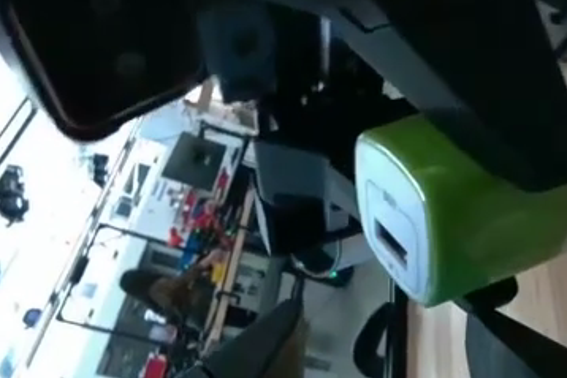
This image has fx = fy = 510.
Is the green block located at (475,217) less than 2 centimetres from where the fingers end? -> No.
